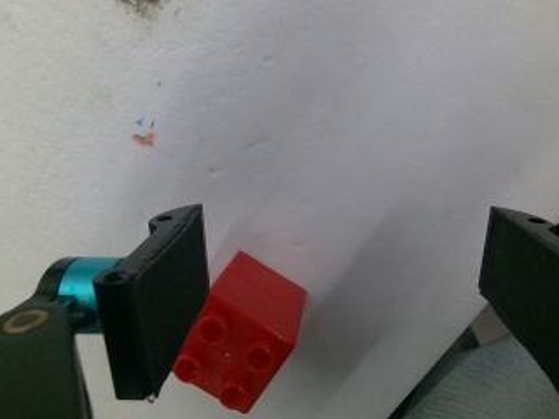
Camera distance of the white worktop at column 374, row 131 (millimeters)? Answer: 130 millimetres
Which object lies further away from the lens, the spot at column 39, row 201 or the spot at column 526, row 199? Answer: the spot at column 39, row 201
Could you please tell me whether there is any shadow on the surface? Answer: Yes, there are soft shadows on the surface.
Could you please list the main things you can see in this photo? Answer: I can see a red toy brick, two black gripper jaws, a white surface with a few marks on it, and some grey material in a lower corner.
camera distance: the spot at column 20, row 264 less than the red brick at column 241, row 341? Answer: no
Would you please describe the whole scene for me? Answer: A gripper with two black jaws is held open over a white surface that has a few small coloured marks and a dark smudge. A red toy brick with round studs lies near the left jaw, partly hidden by it. Past the edge of the surface, at the lower right, there is some grey material.
